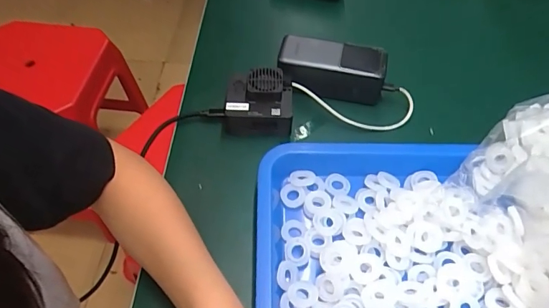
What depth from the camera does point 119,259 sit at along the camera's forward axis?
3.676 ft

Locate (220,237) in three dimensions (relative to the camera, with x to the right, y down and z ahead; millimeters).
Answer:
(-54, 83, 422)

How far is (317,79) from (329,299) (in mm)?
256

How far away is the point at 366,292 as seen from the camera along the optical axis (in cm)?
37.2

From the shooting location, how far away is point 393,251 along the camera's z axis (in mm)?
397

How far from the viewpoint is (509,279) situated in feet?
1.213

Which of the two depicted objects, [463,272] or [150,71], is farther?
[150,71]

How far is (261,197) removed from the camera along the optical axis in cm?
41.9

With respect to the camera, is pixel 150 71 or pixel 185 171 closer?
pixel 185 171

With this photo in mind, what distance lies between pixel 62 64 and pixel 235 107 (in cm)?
80.0

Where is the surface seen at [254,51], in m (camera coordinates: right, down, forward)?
(-0.025, -0.129, 0.529)

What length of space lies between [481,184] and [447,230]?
69 mm

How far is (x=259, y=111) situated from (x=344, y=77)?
11.0 cm

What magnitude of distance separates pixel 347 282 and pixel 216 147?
0.681 ft

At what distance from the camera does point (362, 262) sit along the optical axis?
1.269 ft

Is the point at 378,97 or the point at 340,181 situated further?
the point at 378,97

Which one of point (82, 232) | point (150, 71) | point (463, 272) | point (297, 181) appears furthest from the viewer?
point (150, 71)

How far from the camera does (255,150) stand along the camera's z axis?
18.60 inches

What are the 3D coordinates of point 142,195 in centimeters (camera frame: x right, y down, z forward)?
(-11.4, 3.6, 36.6)

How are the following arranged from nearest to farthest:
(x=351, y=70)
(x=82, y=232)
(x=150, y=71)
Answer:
(x=351, y=70) → (x=82, y=232) → (x=150, y=71)

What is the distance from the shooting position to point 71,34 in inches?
40.45

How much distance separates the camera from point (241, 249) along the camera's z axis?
1.345 ft

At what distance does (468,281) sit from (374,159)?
0.480 ft
